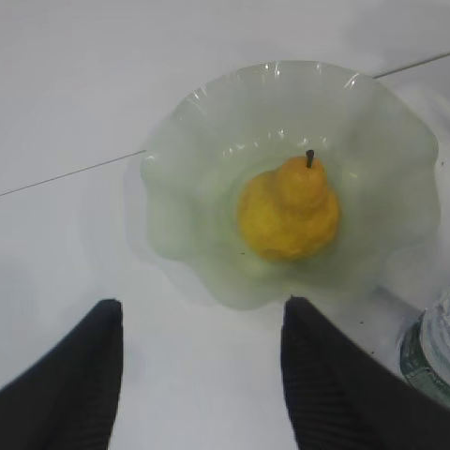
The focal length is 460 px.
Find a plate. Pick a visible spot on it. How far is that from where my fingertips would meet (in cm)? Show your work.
Where the fingertips would meet: pixel (201, 331), depth: about 12.0 cm
Plate: pixel (173, 187), depth: about 38.0 cm
Forward = object depth - fingertip depth = 38.0 - 12.0 = 26.0 cm
Right of the fingertips: about -1.8 cm
Down from the fingertips: about -5.1 cm
Straight-line distance = sqrt(forward^2 + right^2 + down^2) = sqrt(26.0^2 + (-1.8)^2 + (-5.1)^2) = 26.6 cm
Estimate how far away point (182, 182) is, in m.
0.389
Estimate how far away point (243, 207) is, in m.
0.342
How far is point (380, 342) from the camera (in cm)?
32.3
